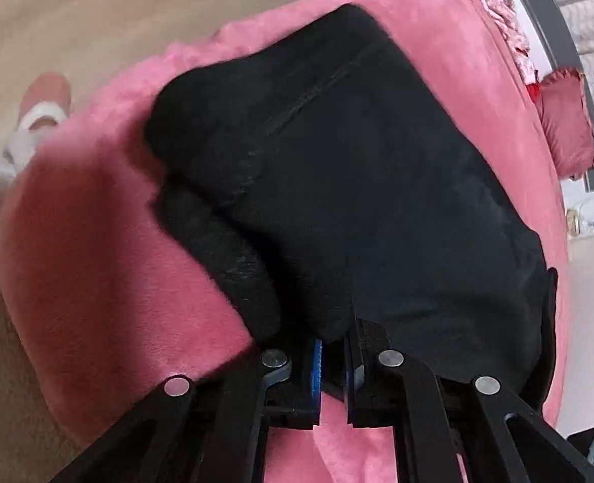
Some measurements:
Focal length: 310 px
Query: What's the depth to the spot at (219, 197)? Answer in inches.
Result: approximately 4.3 inches
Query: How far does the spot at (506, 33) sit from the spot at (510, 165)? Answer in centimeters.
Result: approximately 124.3 centimeters
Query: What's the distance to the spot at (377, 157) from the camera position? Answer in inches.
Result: approximately 6.5 inches
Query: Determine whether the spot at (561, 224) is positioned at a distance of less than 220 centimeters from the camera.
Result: yes
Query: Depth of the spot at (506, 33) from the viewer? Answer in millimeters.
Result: approximately 993 millimeters
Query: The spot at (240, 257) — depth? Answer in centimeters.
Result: approximately 11.3 centimeters
